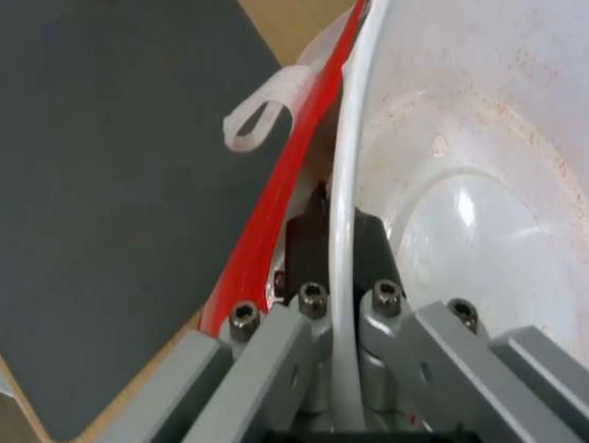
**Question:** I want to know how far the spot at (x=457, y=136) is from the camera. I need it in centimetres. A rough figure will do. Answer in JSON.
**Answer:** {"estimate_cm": 19}

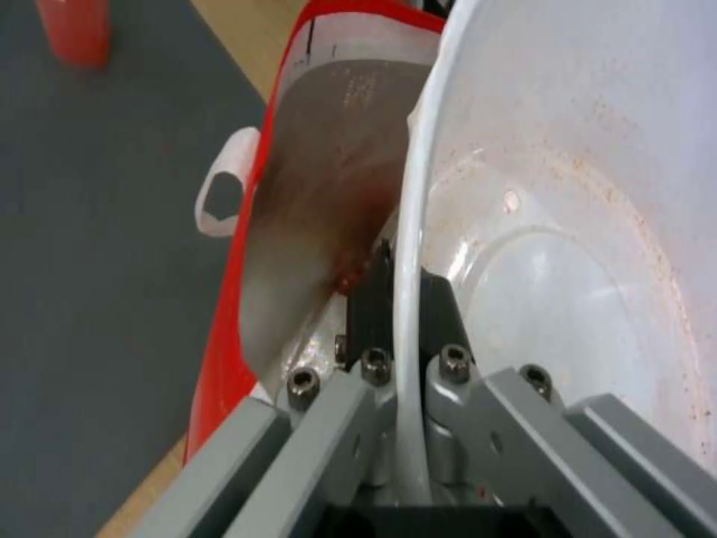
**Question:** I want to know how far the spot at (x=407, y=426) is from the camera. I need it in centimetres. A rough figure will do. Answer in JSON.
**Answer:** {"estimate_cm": 9}

